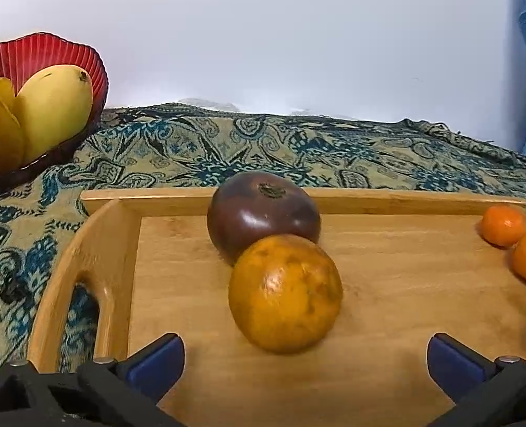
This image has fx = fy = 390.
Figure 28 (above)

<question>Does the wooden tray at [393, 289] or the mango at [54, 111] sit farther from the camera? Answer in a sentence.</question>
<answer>Between the wooden tray at [393, 289] and the mango at [54, 111], the one lying at greater depth is the mango.</answer>
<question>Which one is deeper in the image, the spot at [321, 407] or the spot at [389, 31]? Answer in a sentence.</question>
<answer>When the spot at [389, 31] and the spot at [321, 407] are compared by camera distance, the farther is the spot at [389, 31].</answer>
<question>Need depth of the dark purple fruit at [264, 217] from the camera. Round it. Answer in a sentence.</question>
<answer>From the lens, the dark purple fruit at [264, 217] is about 21 cm away.</answer>
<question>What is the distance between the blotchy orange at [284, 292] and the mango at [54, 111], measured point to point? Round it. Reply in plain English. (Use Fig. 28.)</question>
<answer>Straight-line distance, the blotchy orange at [284, 292] to the mango at [54, 111]: 28 cm.</answer>
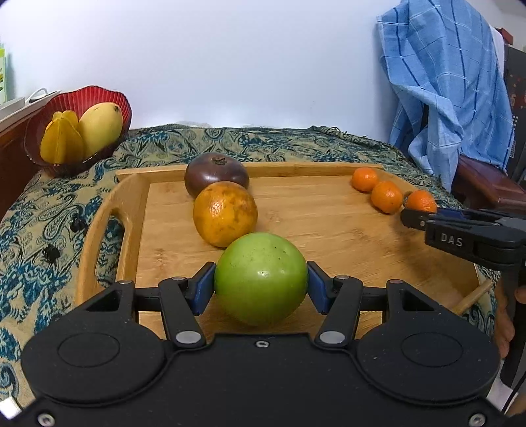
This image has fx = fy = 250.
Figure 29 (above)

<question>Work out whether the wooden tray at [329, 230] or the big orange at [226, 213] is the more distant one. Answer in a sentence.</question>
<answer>Comparing the wooden tray at [329, 230] with the big orange at [226, 213], the object at greater depth is the wooden tray.</answer>
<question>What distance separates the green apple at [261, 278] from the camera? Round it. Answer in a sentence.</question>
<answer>The depth of the green apple at [261, 278] is 12 cm.</answer>
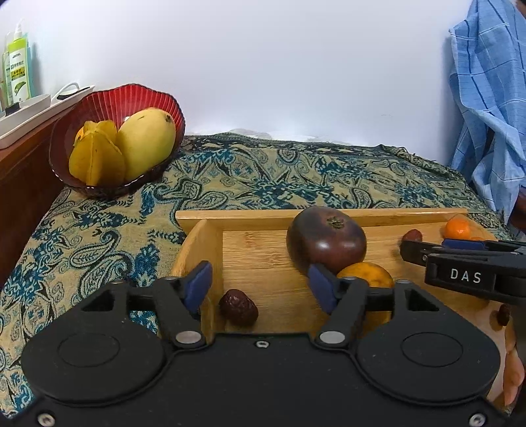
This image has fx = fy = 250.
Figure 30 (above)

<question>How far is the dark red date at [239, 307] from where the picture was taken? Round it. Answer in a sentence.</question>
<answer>The distance between the lens and the dark red date at [239, 307] is 15 cm.</answer>
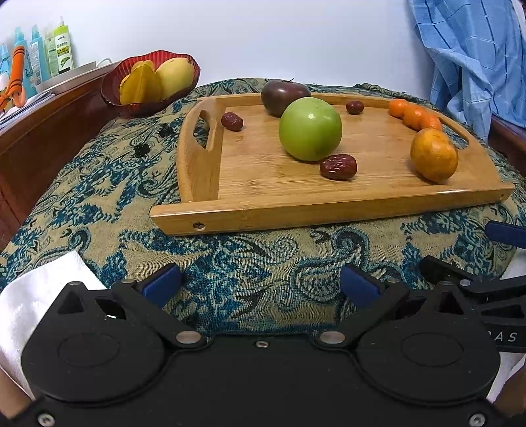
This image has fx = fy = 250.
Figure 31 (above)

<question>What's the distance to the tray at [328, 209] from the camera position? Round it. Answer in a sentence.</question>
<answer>The range from the camera to the tray at [328, 209] is 16 cm.</answer>
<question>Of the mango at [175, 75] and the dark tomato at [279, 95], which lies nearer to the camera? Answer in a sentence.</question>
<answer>In this photo, of the mango at [175, 75] and the dark tomato at [279, 95], the one closer to the camera is the dark tomato.</answer>
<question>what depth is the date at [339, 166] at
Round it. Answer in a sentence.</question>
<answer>The date at [339, 166] is at a depth of 20 cm.</answer>
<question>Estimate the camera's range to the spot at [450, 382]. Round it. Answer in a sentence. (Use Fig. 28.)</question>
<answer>The depth at the spot at [450, 382] is 11 cm.</answer>
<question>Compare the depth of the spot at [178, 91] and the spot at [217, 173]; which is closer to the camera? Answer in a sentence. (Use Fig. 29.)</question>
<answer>Measured from the camera, the closer of the spot at [178, 91] and the spot at [217, 173] is the spot at [217, 173].</answer>
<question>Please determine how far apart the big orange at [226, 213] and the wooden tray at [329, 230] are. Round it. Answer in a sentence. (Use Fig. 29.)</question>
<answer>The big orange at [226, 213] and the wooden tray at [329, 230] sit about 12 cm from each other.</answer>
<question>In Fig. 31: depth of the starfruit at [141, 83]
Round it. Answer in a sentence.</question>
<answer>The starfruit at [141, 83] is at a depth of 36 cm.</answer>
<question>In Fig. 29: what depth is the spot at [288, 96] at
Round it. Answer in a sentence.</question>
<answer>The spot at [288, 96] appears at a camera distance of 61 cm.</answer>
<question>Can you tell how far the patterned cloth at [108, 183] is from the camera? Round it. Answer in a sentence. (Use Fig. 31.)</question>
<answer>The patterned cloth at [108, 183] sits 23 cm from the camera.</answer>
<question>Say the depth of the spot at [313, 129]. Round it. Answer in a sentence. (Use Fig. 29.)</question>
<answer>Along the camera's viewing axis, the spot at [313, 129] is 61 cm out.</answer>
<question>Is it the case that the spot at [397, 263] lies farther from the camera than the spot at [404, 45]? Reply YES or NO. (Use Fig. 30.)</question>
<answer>NO.</answer>
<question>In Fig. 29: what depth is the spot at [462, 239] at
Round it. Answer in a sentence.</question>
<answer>Seen from the camera, the spot at [462, 239] lies at a depth of 14 cm.</answer>
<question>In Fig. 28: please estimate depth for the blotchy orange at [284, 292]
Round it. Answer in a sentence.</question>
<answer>The estimated depth of the blotchy orange at [284, 292] from the camera is 16 cm.</answer>
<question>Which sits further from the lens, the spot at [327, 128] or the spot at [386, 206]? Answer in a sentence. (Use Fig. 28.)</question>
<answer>Out of the spot at [386, 206] and the spot at [327, 128], the one further from the camera is the spot at [327, 128].</answer>
